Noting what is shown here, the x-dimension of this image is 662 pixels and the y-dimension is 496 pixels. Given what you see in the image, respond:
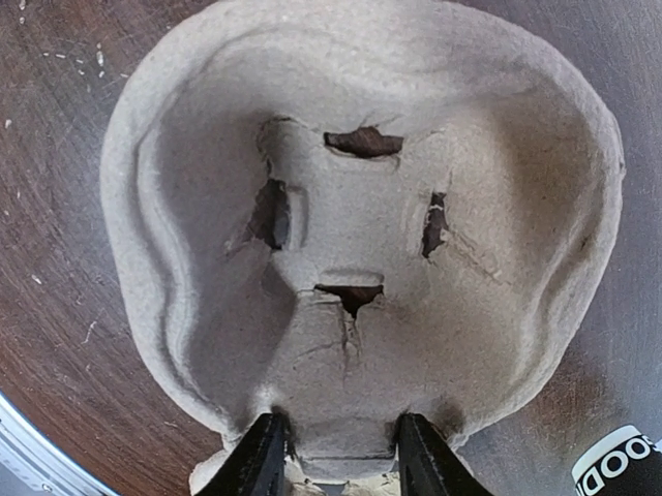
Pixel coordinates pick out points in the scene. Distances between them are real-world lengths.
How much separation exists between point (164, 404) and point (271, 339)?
0.266ft

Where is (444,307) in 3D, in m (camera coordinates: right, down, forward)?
(0.033, 0.019, 0.102)

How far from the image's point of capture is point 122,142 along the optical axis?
5.1 cm

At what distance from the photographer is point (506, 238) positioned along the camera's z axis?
7.9 centimetres

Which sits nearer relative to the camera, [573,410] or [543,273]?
[543,273]

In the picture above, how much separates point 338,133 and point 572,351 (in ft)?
0.462

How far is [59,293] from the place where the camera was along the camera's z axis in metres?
0.112

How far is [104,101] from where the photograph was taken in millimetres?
87

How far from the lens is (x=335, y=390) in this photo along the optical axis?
8.7 cm

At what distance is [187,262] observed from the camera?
0.064 meters

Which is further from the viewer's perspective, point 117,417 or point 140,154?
point 117,417

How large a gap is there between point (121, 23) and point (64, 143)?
4.4 centimetres

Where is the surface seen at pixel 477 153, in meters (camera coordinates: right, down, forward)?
(0.037, -0.025, 0.086)

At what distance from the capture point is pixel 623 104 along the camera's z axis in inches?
3.63

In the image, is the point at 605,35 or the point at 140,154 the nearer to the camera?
the point at 140,154

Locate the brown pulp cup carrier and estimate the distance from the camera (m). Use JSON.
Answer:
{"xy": [362, 207], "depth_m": 0.102}

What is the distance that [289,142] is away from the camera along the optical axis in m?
0.095

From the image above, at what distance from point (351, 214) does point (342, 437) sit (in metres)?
0.063
